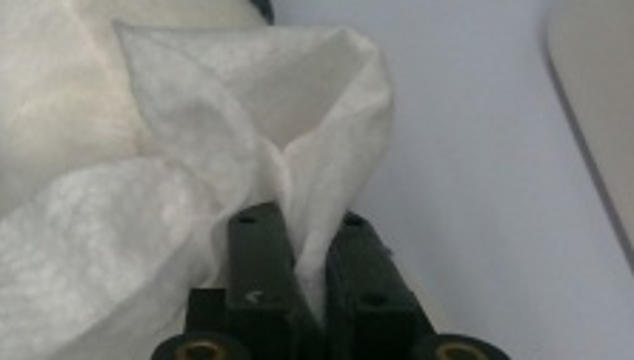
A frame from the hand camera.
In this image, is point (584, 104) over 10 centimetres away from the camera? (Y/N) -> Y
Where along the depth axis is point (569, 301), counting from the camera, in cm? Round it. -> 27 centimetres
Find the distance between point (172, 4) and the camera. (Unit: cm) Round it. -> 14 centimetres
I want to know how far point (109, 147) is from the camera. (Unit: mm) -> 124 millimetres
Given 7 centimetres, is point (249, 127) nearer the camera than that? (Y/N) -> N
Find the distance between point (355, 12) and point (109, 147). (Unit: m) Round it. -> 0.21 metres
